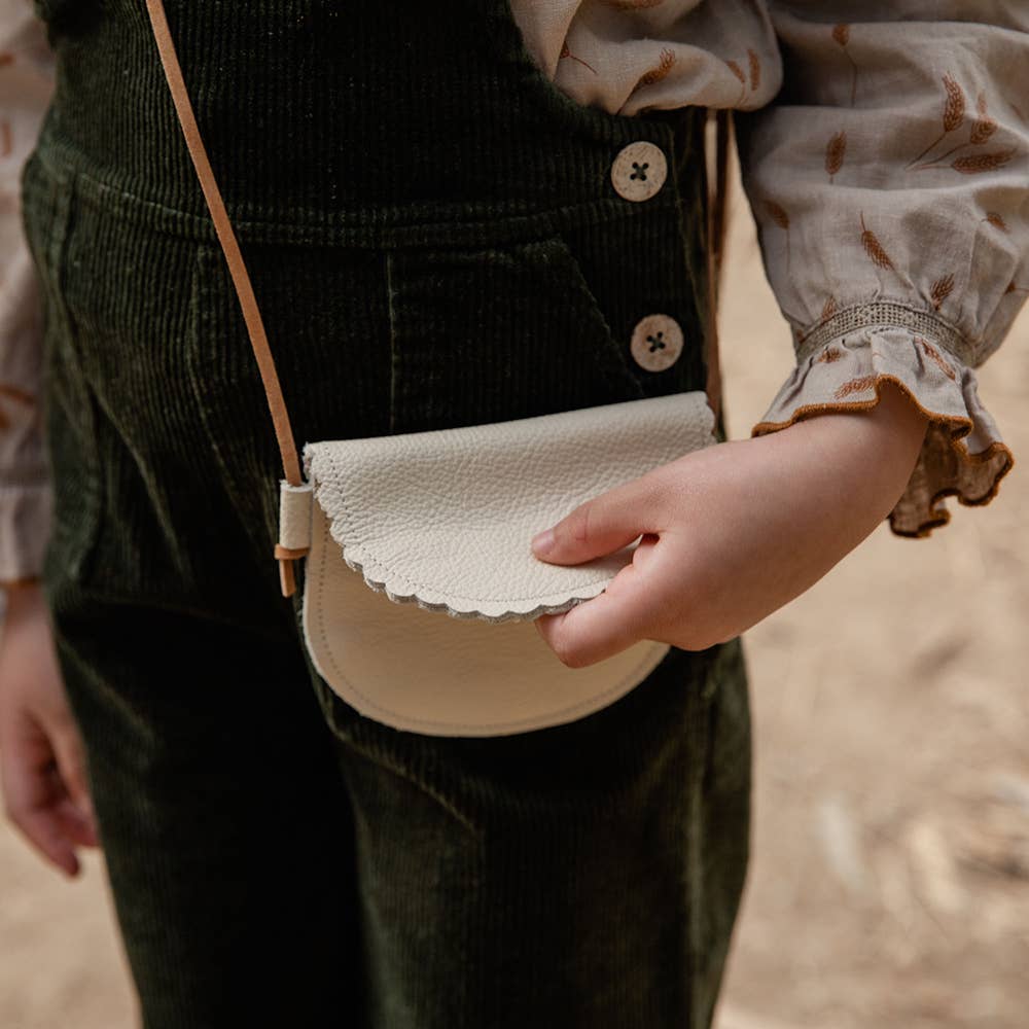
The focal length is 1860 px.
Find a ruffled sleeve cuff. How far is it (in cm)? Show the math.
Position in the image: (926, 384)
Endpoints: (813, 332), (996, 487)
Size in pixels = sqrt((996 - 813)**2 + (487 - 332)**2) = 240 px
Actual size ~ 7.2 cm
Distance from the camera = focal length * actual size / size in pixels = 1860 * 7.2 / 240 = 55.8 cm
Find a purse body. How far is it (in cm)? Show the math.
Position in the image: (471, 564)
Endpoints: (317, 669), (706, 400)
Size in pixels = sqrt((706 - 317)**2 + (669 - 400)**2) = 473 px
Actual size ~ 14.5 cm
Distance from the camera = focal length * actual size / size in pixels = 1860 * 14.5 / 473 = 57.0 cm
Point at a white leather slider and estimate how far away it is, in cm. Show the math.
Position in the image: (294, 516)
Endpoints: (294, 486), (295, 550)
Size in pixels = sqrt((295 - 294)**2 + (550 - 486)**2) = 64 px
Actual size ~ 1.9 cm
Distance from the camera = focal length * actual size / size in pixels = 1860 * 1.9 / 64 = 55.2 cm
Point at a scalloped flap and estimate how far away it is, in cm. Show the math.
Position in the image: (492, 502)
Endpoints: (334, 539), (714, 440)
Size in pixels = sqrt((714 - 334)**2 + (539 - 440)**2) = 393 px
Actual size ~ 11.9 cm
Distance from the camera = focal length * actual size / size in pixels = 1860 * 11.9 / 393 = 56.3 cm
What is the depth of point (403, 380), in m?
0.56
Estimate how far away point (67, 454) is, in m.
0.68
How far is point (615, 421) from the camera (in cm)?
57.4
